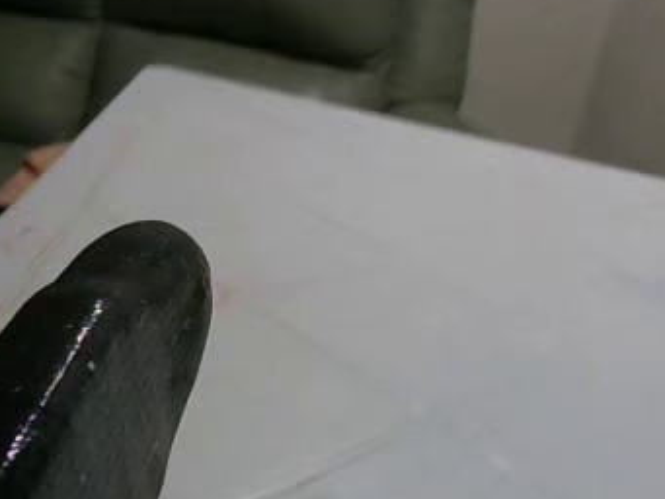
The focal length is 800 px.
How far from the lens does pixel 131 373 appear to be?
0.077m

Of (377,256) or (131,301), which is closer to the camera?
(131,301)

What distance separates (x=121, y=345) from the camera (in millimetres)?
75

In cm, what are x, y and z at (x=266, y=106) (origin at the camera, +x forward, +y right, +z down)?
(80.8, -6.6, -14.7)

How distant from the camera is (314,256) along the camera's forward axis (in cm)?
44.6

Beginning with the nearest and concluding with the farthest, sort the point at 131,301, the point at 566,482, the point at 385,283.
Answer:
the point at 131,301 → the point at 566,482 → the point at 385,283

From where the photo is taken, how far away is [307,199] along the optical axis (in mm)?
522

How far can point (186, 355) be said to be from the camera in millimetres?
95

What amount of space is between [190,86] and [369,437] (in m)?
0.556

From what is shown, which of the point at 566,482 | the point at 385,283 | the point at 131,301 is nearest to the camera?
the point at 131,301

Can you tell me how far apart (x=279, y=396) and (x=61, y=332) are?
0.258m

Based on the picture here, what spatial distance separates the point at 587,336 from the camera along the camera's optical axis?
427 millimetres

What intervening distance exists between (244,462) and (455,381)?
0.116 metres

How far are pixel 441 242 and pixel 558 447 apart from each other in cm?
19.4

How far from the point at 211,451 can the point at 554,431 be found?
149 mm

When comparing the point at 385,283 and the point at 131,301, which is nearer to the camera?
the point at 131,301

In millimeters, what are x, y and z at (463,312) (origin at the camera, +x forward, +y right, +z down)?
(421, 71, 34)

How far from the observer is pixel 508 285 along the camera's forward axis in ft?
1.528

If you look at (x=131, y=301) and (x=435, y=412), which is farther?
(x=435, y=412)

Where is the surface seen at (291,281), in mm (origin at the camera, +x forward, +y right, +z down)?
(413, -20, 16)

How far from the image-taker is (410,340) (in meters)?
0.386

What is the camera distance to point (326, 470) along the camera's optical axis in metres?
0.292

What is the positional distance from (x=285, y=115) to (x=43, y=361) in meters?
0.742
